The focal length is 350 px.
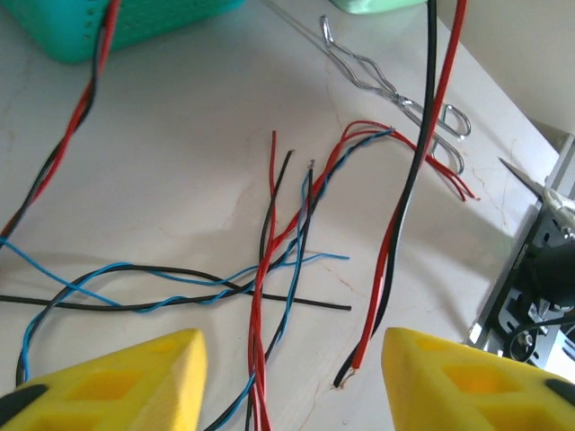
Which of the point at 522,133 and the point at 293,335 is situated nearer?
the point at 293,335

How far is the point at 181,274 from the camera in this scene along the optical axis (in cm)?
24.0

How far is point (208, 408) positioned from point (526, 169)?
47.8 cm

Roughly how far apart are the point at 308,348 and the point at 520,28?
1.884 feet

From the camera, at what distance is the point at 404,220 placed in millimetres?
342

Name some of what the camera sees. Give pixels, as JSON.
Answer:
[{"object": "bent metal wire clip", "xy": [395, 94]}]

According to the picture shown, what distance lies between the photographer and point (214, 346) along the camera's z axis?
23.1 centimetres

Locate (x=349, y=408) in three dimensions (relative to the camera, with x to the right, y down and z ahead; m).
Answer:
(0.044, 0.139, 0.253)

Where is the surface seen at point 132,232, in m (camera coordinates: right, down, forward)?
(-0.104, 0.012, 0.236)

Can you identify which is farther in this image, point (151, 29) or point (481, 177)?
point (481, 177)

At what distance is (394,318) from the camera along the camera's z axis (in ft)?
0.975

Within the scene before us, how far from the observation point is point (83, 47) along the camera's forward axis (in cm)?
24.6

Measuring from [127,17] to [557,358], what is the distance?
499 mm

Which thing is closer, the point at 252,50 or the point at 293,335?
the point at 293,335

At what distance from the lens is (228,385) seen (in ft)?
0.742

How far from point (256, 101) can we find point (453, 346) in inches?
11.17

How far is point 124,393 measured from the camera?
75 mm

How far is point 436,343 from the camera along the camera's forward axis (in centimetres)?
8.0
